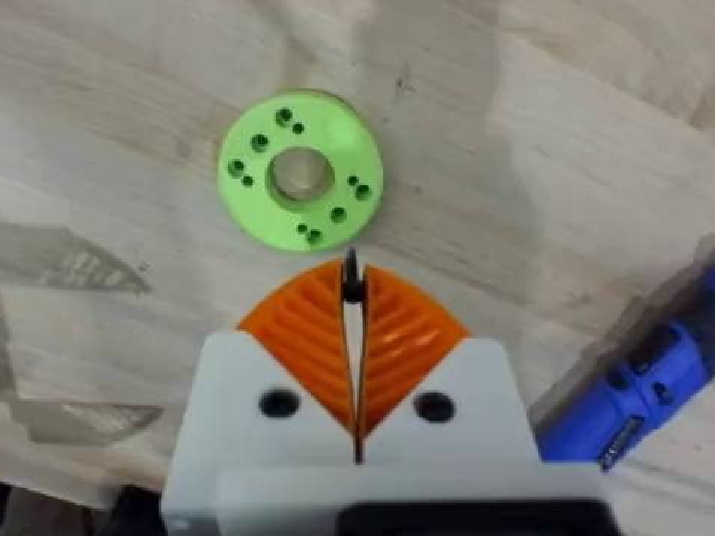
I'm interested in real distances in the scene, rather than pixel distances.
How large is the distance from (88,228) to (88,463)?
0.21 metres

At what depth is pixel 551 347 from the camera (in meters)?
0.37

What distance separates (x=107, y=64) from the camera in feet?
0.91

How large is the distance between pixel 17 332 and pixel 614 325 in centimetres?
39.4

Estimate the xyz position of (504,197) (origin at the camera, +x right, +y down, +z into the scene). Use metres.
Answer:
(0.084, -0.041, 0.315)

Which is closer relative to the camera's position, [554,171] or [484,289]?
[554,171]

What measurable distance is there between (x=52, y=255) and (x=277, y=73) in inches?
7.10

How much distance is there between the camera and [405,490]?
0.343 ft

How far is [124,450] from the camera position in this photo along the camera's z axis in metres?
0.41

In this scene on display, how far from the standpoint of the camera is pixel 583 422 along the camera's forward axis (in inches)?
14.13

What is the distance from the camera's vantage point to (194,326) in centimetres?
35.7

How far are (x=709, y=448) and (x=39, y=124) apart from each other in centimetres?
50.0

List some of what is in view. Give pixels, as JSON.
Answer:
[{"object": "ring", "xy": [300, 170]}, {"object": "thin dark screw", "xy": [350, 279]}]

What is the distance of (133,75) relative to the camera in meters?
0.28

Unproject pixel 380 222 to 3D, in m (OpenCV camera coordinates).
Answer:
(0.013, -0.027, 0.322)

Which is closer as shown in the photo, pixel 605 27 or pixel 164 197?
pixel 605 27

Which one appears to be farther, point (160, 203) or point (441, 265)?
point (441, 265)

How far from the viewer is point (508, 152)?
0.30 meters
